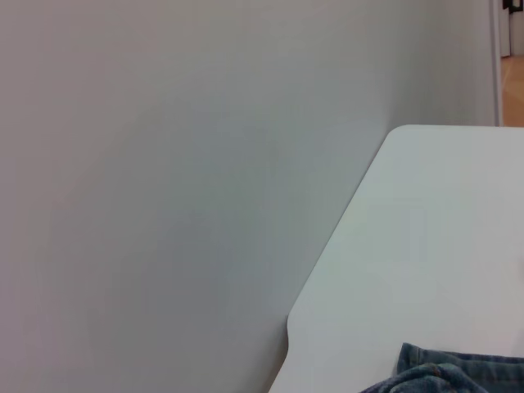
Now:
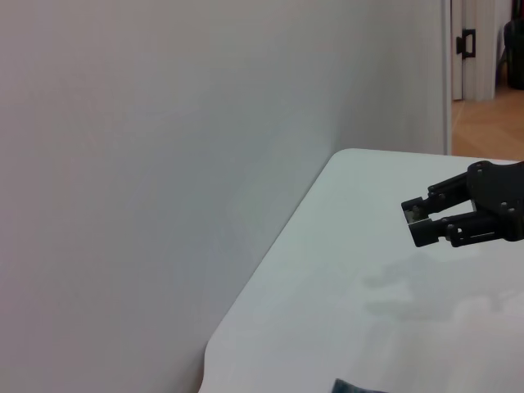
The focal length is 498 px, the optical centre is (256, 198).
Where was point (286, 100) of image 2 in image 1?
[345, 89]
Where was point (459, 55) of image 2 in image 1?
[506, 10]
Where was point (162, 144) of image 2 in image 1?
[244, 147]
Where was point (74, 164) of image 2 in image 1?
[179, 175]
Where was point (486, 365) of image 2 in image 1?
out of view
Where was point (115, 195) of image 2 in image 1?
[210, 196]
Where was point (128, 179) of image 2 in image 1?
[219, 182]
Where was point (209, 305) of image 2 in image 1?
[287, 284]
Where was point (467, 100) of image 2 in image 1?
[516, 56]
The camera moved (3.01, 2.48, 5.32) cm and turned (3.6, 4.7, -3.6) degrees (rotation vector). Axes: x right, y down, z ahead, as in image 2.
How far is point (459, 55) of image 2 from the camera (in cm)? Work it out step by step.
In image 1: (506, 10)
Lens distortion: small
Without the rotation = (506, 10) rotated by (-3.6, -4.7, 3.6) degrees = (462, 65)
Disparity in y = 65 - 55 = 10 px
Pixels from centre = 65 - 198 = -133 px
Depth = (focal length × move down - pixels from centre × move ahead) / disparity = (498 × 2.48 - (-133) × 5.32) / 10 = (1235.04 - (-707.56)) / 10 = 1942.6 / 10 = 194.3 cm
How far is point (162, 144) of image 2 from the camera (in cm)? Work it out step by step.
In image 1: (244, 147)
Lens distortion: small
Without the rotation = (244, 147) rotated by (-3.6, -4.7, 3.6) degrees = (205, 176)
Disparity in x = 205 - 162 = 43 px
Pixels from centre = 205 - 256 = -51 px
Depth = (focal length × move right - pixels from centre × move ahead) / disparity = (498 × 3.01 - (-51) × 5.32) / 43 = (1498.98 - (-271.32)) / 43 = 1770.3 / 43 = 41.2 cm
